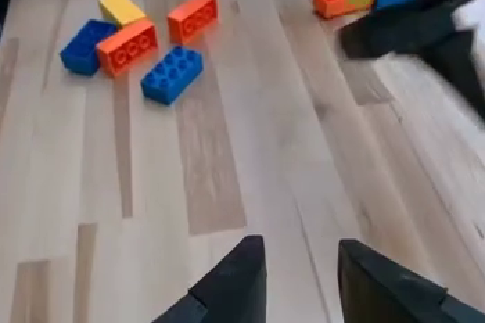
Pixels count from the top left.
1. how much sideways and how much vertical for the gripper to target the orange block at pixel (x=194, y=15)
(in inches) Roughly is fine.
For a straight-on approach to the orange block at pixel (x=194, y=15), shift the end effector 3 inches to the left and 2 inches up.
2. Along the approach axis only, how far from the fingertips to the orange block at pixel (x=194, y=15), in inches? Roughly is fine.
The forward offset of the orange block at pixel (x=194, y=15) from the gripper's fingertips along the tool axis is 17 inches.
